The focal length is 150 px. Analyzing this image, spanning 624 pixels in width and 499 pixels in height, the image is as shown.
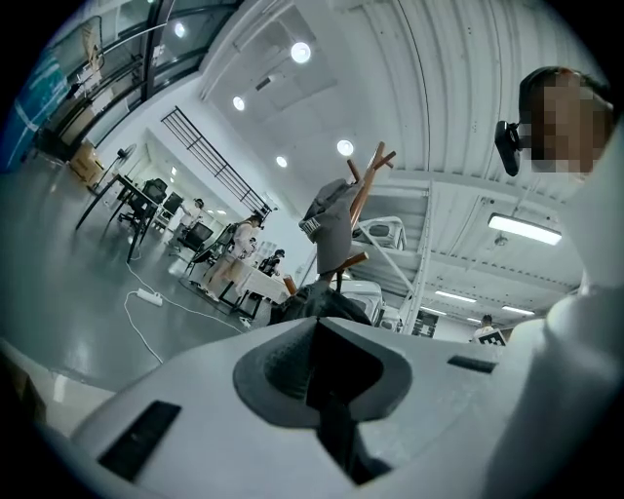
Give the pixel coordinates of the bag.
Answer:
(318, 300)

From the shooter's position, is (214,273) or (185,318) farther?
(214,273)

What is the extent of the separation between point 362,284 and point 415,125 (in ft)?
5.488

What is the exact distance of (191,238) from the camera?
2.722 m

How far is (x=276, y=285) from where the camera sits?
89.55 inches

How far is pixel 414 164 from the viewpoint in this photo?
1439mm

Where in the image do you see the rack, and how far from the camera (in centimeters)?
(370, 172), 44.6 centimeters

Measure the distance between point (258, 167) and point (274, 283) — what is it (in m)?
5.394

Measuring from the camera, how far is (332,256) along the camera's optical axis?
315 millimetres

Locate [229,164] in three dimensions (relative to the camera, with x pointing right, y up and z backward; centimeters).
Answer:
(-309.4, 304.4, -454.1)

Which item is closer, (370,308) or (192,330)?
(370,308)

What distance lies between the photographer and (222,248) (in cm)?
198.2

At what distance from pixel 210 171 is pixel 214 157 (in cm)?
52.2

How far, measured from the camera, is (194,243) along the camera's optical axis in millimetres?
2755

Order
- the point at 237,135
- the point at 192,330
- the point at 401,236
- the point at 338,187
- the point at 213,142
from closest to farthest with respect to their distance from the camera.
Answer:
1. the point at 338,187
2. the point at 401,236
3. the point at 192,330
4. the point at 213,142
5. the point at 237,135

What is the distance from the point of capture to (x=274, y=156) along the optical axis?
515.4 cm

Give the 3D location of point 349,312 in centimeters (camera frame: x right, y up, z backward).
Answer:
(6.8, -12.5, -26.1)

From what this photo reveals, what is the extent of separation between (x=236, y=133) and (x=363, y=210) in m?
6.036

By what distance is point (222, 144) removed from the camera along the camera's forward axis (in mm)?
4085
